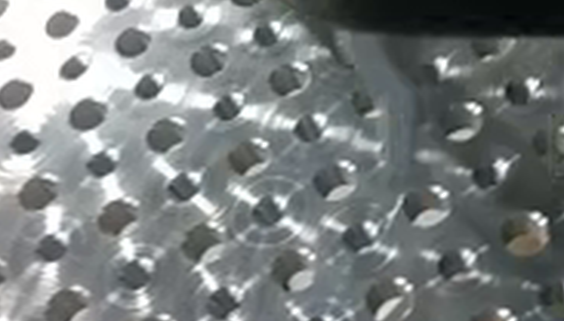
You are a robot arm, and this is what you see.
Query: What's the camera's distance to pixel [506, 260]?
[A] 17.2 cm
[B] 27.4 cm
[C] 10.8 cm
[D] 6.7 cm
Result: A
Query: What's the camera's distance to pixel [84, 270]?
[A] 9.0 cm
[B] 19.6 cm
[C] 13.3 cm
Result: B
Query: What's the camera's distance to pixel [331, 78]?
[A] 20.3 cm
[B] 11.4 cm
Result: A
